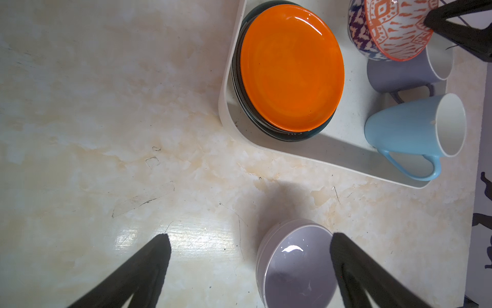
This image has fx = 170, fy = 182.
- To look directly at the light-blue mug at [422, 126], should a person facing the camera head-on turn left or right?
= left
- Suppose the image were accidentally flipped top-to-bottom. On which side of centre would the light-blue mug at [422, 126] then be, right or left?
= right
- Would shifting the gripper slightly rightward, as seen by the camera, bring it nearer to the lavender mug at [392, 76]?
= yes
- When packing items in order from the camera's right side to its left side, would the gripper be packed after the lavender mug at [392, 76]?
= yes
